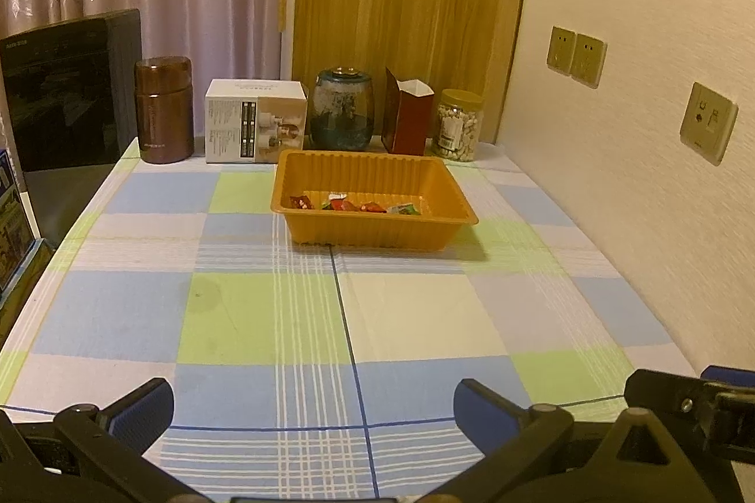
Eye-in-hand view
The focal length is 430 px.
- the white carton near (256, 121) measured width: 17.9 cm
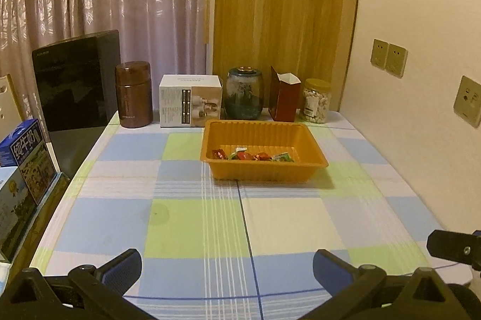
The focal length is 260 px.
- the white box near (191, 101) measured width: 18.0 cm
